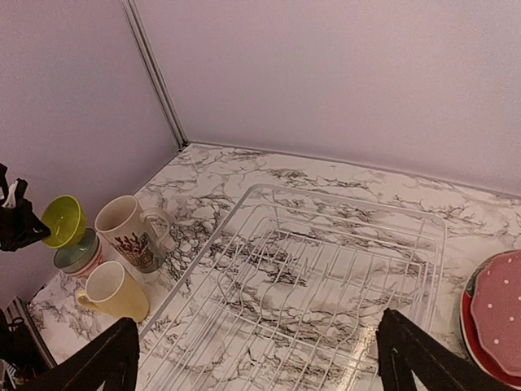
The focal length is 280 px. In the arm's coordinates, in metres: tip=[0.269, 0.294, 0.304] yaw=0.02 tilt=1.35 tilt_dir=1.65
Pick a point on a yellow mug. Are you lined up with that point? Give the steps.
Yellow mug: pixel (127, 305)
Where the gripper would land if lowered straight down: below the picture
Gap right in the picture: about -0.263 m
Gap up in the picture: about 0.153 m
Picture right, in the arm's axes = (cos(yaw), sin(yaw)) = (cos(0.02), sin(0.02)) = (1.000, 0.020)
Picture up, in the arm's axes = (-sin(yaw), cos(yaw)) = (-0.020, 1.000)
Move = gap right * picture right + gap up * picture up = -0.263 * (1.000, 0.020) + 0.153 * (-0.020, 1.000) = (-0.266, 0.148) m
Goal = tip + move = (0.269, 0.294) + (-0.266, 0.148) = (0.003, 0.442) m
Length of the move = sqrt((-0.266)^2 + 0.148^2) = 0.304 m
Lined up (within 0.02 m)? 0.304 >= 0.02, so no
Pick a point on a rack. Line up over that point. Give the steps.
Rack: pixel (297, 276)
Where the gripper would land if lowered straight down: below the picture
Gap right in the picture: about 0.002 m
Gap up in the picture: about 0.215 m
Picture right, in the arm's axes = (cos(yaw), sin(yaw)) = (cos(0.02), sin(0.02)) = (1.000, 0.020)
Picture up, in the arm's axes = (-sin(yaw), cos(yaw)) = (-0.020, 1.000)
Move = gap right * picture right + gap up * picture up = 0.002 * (1.000, 0.020) + 0.215 * (-0.020, 1.000) = (-0.002, 0.215) m
Goal = tip + move = (0.269, 0.294) + (-0.002, 0.215) = (0.267, 0.509) m
Length of the move = sqrt((-0.002)^2 + 0.215^2) = 0.215 m
Lined up already (within 0.02 m)? 0.215 >= 0.02, so no
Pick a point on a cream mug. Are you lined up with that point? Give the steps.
Cream mug: pixel (136, 228)
Where the gripper would land if lowered straight down: below the picture
Gap right in the picture: about -0.252 m
Gap up in the picture: about 0.274 m
Picture right, in the arm's axes = (cos(yaw), sin(yaw)) = (cos(0.02), sin(0.02)) = (1.000, 0.020)
Picture up, in the arm's axes = (-sin(yaw), cos(yaw)) = (-0.020, 1.000)
Move = gap right * picture right + gap up * picture up = -0.252 * (1.000, 0.020) + 0.274 * (-0.020, 1.000) = (-0.257, 0.269) m
Goal = tip + move = (0.269, 0.294) + (-0.257, 0.269) = (0.012, 0.563) m
Length of the move = sqrt((-0.257)^2 + 0.269^2) = 0.372 m
Lined up (within 0.02 m)? 0.372 >= 0.02, so no
